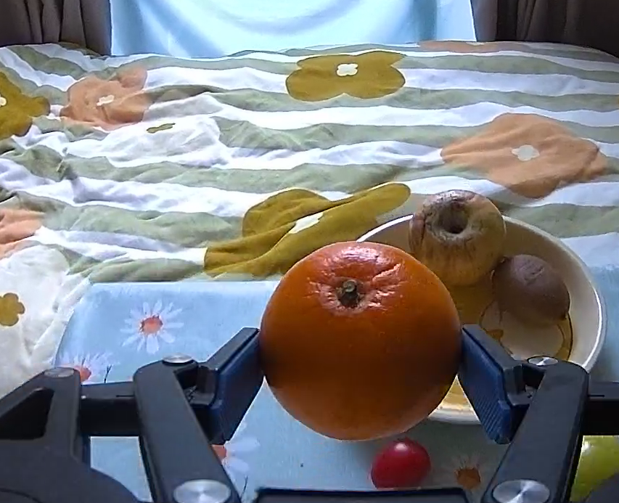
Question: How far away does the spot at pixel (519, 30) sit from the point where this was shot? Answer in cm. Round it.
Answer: 139 cm

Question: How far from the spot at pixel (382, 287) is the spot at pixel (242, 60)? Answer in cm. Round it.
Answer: 122 cm

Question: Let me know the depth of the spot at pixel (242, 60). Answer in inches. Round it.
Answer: 49 in

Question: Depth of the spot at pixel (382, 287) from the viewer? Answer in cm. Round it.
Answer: 13 cm

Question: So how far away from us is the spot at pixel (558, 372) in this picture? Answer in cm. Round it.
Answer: 10 cm

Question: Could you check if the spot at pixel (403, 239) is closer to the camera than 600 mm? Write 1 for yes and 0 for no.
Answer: 1

